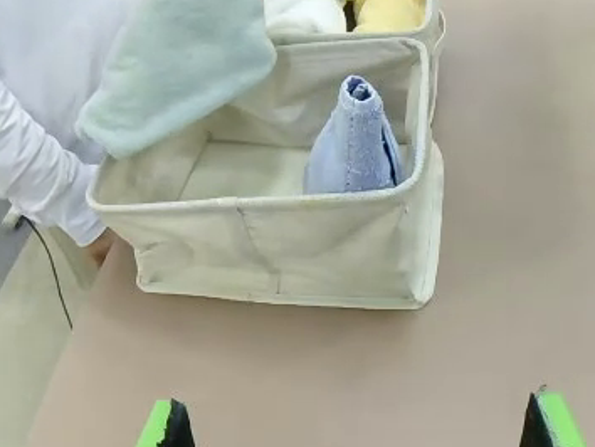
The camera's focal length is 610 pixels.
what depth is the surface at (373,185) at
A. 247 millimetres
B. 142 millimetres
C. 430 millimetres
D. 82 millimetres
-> C.
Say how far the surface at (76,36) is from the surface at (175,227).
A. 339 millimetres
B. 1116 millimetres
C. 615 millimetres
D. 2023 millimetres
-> A.
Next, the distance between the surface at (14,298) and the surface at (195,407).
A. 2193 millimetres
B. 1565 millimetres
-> B.
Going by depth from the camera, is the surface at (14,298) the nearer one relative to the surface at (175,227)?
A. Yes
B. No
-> B.
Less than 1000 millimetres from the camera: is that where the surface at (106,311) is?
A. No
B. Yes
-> B.
